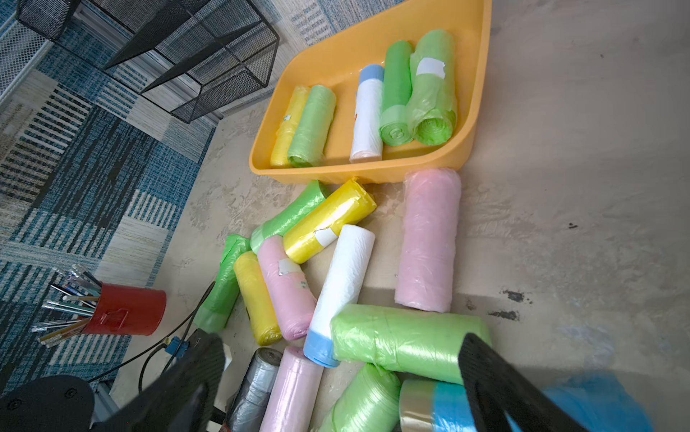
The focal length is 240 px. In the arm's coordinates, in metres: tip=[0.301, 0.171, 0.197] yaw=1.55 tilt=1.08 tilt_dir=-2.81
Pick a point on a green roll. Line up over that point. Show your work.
Green roll: at (404, 340)
Where the gripper would land: (433, 357)
Offset right in the picture ~ -0.022 m
Offset up in the picture ~ 0.013 m
Picture right, in the arm's axes = (cos(yaw), sin(yaw)) = (cos(1.55), sin(1.55)) = (0.021, 1.000)
Picture up, in the arm's axes = (-sin(yaw), cos(yaw)) = (-1.000, 0.021)
Move = offset right * picture right + offset up * picture up = -0.022 * (0.021, 1.000) + 0.013 * (-1.000, 0.021) = (-0.013, -0.022) m
Target = tip + move = (0.301, 0.171) + (-0.013, -0.022) = (0.288, 0.149) m
Length of the move = sqrt((-0.013)**2 + (-0.022)**2) = 0.026 m
Lined up already (within 0.02 m)? 0.026 >= 0.02, so no
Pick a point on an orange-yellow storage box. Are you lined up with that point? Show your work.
Orange-yellow storage box: at (373, 174)
Where the gripper would land: (433, 357)
Offset right in the picture ~ -0.035 m
Offset up in the picture ~ 0.177 m
Picture right, in the arm's axes = (cos(yaw), sin(yaw)) = (cos(1.55), sin(1.55)) = (0.021, 1.000)
Picture up, in the arm's axes = (-sin(yaw), cos(yaw)) = (-1.000, 0.021)
Move = offset right * picture right + offset up * picture up = -0.035 * (0.021, 1.000) + 0.177 * (-1.000, 0.021) = (-0.178, -0.031) m
Target = tip + move = (0.301, 0.171) + (-0.178, -0.031) = (0.123, 0.140) m
Length of the move = sqrt((-0.178)**2 + (-0.031)**2) = 0.181 m
Lined up (within 0.02 m)? 0.181 >= 0.02, so no
